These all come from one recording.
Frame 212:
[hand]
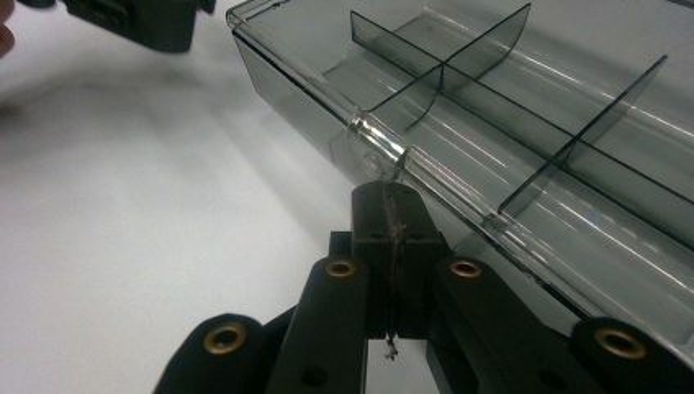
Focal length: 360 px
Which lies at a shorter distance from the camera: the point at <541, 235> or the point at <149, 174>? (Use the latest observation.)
point at <541, 235>

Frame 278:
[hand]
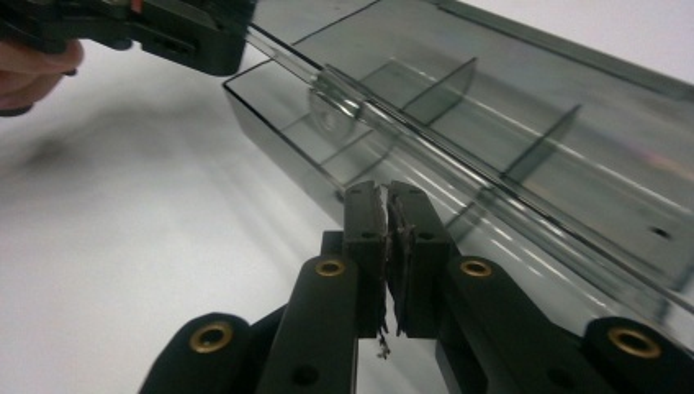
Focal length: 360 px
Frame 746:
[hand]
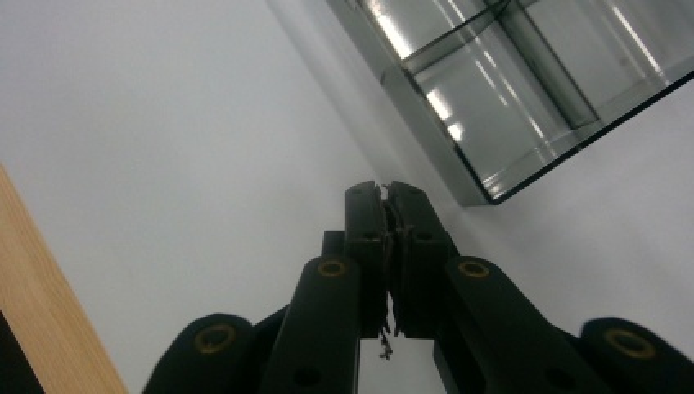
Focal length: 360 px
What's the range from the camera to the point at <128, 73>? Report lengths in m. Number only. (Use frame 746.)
0.165

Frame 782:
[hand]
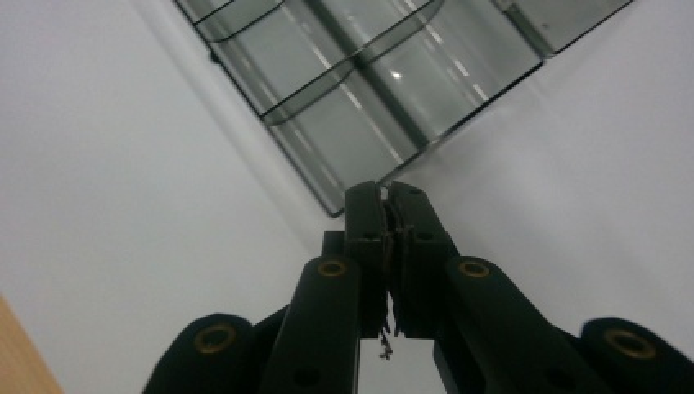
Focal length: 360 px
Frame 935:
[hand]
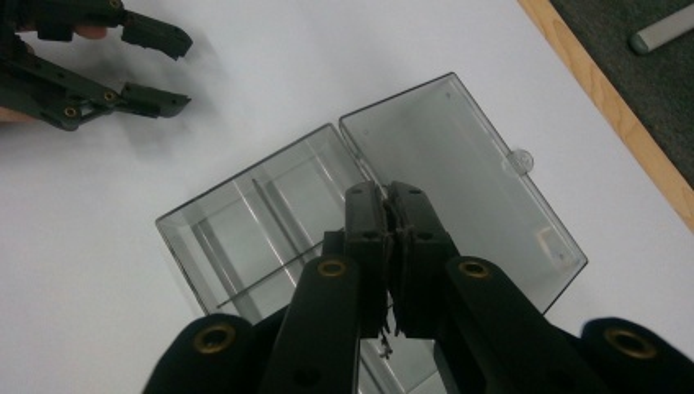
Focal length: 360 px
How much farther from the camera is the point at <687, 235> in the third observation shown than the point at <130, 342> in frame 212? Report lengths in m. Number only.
0.037

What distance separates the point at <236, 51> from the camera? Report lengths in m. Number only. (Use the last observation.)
0.282

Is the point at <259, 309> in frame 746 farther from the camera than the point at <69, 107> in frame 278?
No

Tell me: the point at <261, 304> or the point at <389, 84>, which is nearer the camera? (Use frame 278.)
point at <261, 304>

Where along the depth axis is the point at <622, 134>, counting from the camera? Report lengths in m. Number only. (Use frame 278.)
0.159

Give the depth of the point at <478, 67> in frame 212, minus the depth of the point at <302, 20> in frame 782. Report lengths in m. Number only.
-0.034

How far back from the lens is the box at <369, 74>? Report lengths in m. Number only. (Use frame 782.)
0.202

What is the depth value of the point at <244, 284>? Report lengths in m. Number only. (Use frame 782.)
0.191

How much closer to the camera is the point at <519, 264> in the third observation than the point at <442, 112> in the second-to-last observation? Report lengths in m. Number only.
0.044

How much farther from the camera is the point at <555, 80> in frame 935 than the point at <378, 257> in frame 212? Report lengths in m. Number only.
0.229

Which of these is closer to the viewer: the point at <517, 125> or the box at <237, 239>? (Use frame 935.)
box at <237, 239>

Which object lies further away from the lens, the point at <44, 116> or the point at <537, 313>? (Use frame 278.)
point at <44, 116>

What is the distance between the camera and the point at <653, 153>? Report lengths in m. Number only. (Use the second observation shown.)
0.153

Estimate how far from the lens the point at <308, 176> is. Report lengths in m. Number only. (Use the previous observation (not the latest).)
0.197

